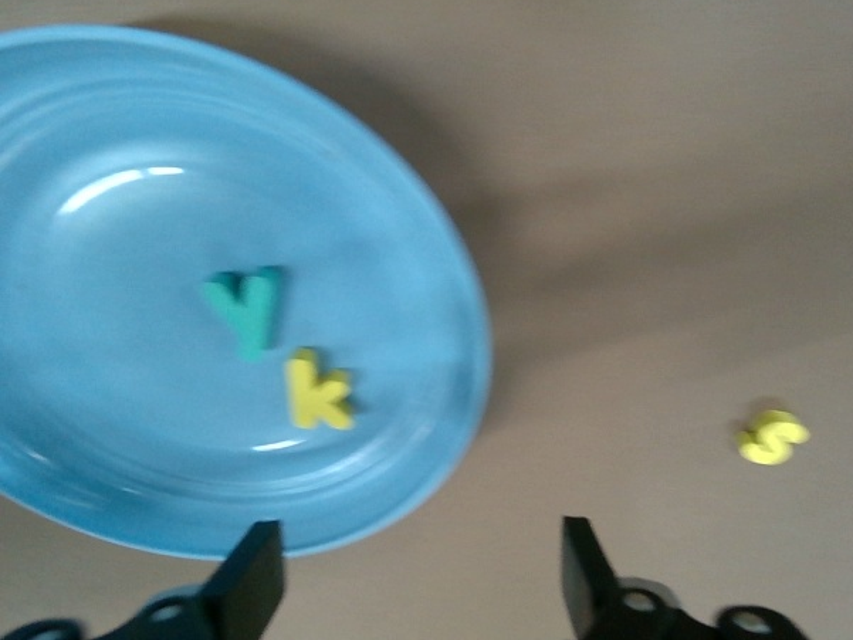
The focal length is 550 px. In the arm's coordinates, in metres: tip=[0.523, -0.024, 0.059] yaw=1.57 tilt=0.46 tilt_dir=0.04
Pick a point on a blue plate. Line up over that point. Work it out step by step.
Blue plate: at (412, 266)
Spot straight below the gripper: (427, 422)
Offset right in the image ≈ -0.002 m
Offset up in the image ≈ 0.062 m
Image right, in the arm's axes = (cos(yaw), sin(yaw)) = (cos(1.57), sin(1.57)) = (0.001, 1.000)
Image up, in the arm's axes = (-sin(yaw), cos(yaw)) = (-1.000, 0.001)
Move = offset right × image right + offset up × image up = -0.002 × (0.001, 1.000) + 0.062 × (-1.000, 0.001) = (-0.062, -0.002) m
Goal = tip + move = (0.523, -0.024) + (-0.062, -0.002) = (0.461, -0.026) m
Distance to move = √((-0.062)² + (-0.002)²) = 0.062 m
Lined up before the move (within 0.02 m)? 0.062 ≥ 0.02, so no
